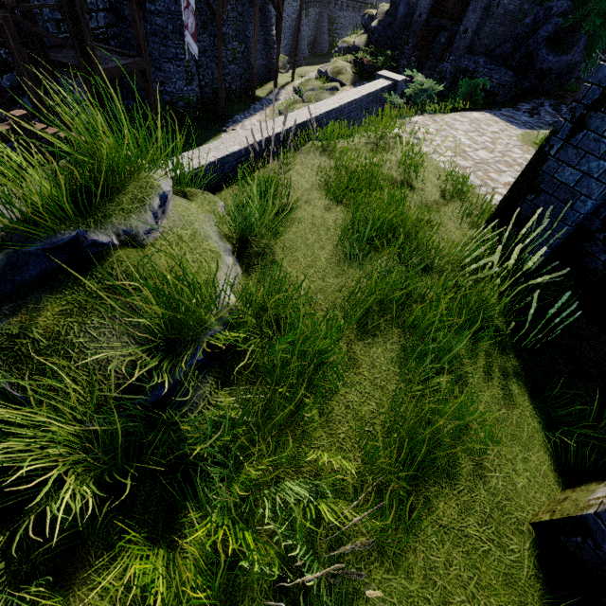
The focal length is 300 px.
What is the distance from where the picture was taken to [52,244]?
2.42m

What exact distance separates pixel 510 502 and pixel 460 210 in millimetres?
4453

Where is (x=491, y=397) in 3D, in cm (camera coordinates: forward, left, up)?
(296, -185, -92)

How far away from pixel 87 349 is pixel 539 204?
5.46 m

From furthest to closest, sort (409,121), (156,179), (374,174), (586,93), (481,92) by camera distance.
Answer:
(481,92)
(409,121)
(374,174)
(586,93)
(156,179)

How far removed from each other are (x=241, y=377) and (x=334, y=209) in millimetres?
3212

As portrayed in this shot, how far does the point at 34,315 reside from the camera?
7.52ft

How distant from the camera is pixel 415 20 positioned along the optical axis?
18219 mm

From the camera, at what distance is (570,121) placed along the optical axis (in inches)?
144

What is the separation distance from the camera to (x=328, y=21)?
4225 centimetres

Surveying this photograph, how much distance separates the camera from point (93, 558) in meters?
1.79

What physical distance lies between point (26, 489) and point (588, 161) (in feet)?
20.6

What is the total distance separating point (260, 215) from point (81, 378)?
275 cm

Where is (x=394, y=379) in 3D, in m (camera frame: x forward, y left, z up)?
(2.94, -0.89, -0.74)

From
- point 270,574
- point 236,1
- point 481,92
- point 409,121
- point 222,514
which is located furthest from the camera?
point 236,1

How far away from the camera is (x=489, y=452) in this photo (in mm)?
2602

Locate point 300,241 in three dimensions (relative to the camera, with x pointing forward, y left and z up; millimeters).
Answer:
(4121, 32, 831)

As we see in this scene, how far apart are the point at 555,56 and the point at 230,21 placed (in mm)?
17727

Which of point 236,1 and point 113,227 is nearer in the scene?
point 113,227

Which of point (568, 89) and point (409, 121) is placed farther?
point (568, 89)

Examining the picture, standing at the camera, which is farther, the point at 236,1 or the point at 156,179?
the point at 236,1

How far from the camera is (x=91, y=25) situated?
46.6 feet

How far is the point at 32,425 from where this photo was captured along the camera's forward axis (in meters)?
2.06
